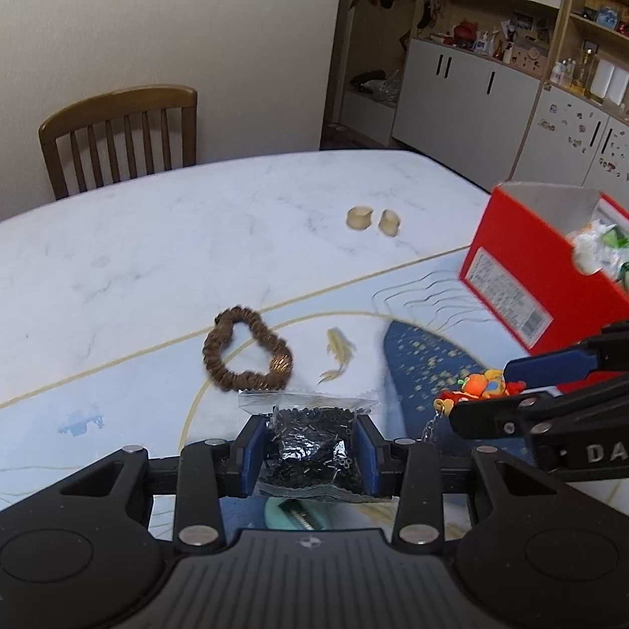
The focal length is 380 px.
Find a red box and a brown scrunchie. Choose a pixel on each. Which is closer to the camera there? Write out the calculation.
Red box: at (520, 268), depth ≈ 29.0 cm
Brown scrunchie: at (219, 338), depth ≈ 25.9 cm
Depths: 25.9 < 29.0
Closer: brown scrunchie
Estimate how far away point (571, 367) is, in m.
0.165
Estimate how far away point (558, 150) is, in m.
1.491
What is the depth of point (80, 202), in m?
0.402
